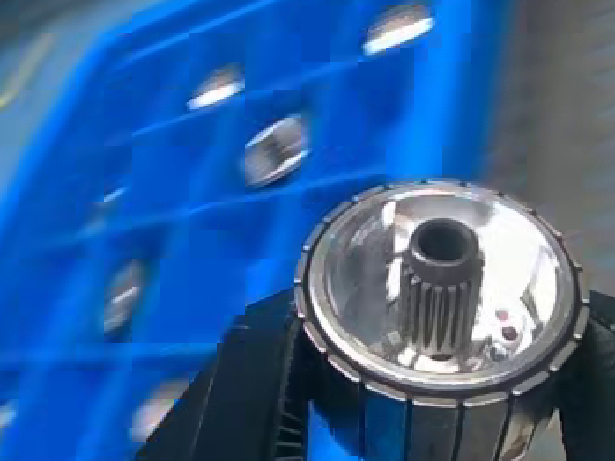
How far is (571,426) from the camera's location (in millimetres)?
85

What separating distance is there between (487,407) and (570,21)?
21.2 cm

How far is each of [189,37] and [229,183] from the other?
9.0 centimetres

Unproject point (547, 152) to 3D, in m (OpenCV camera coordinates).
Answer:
(0.078, -0.025, 0.223)

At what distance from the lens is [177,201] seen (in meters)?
0.312

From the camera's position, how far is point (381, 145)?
267 millimetres

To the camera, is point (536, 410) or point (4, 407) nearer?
point (536, 410)

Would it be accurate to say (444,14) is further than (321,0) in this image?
No

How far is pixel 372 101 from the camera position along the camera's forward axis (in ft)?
0.892

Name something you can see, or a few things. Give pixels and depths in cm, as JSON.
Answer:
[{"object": "eleventh roller", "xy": [437, 319], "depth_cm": 8.1}]

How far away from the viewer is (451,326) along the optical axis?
0.081 m

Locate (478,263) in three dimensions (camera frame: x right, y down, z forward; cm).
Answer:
(2.0, 0.4, 8.0)

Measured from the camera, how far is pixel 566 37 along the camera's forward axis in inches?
9.64

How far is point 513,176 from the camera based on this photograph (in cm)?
22.3

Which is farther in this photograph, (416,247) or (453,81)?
(453,81)

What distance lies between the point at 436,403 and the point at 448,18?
0.180 metres

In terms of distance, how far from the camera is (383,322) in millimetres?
84

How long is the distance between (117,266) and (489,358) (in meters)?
0.226
